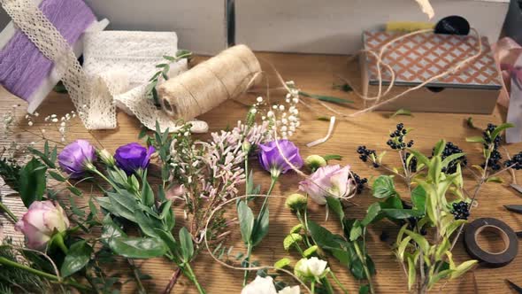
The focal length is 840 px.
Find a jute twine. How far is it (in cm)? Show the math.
Position in the image: (210, 83)
Endpoints: (163, 107), (257, 58)
Size in the image = √((257 − 163)² + (107 − 58)²) = 106 px
Physical size ≈ 14.0 cm
Depth = focal length × physical size / size in the image = 840 × 14.0 / 106 = 110.9 cm
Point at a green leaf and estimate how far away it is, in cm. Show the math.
Position in the image: (137, 247)
Endpoints: (109, 245), (166, 249)
Size in the image = √((166 − 109)² + (249 − 245)²) = 57 px
Physical size ≈ 6.3 cm
Depth = focal length × physical size / size in the image = 840 × 6.3 / 57 = 92.8 cm
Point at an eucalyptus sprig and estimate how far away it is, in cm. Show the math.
Position in the image: (165, 73)
Endpoints: (147, 96), (182, 50)
Size in the image = √((182 − 147)² + (96 − 50)²) = 58 px
Physical size ≈ 7.7 cm
Depth = focal length × physical size / size in the image = 840 × 7.7 / 58 = 111.5 cm
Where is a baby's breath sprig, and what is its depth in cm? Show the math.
Position in the image: (281, 112)
Endpoints: (272, 128), (295, 83)
Size in the image = √((295 − 272)² + (128 − 83)²) = 51 px
Physical size ≈ 6.7 cm
Depth = focal length × physical size / size in the image = 840 × 6.7 / 51 = 110.4 cm
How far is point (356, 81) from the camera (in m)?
1.194
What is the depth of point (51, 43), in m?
1.102
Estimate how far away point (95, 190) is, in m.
1.037
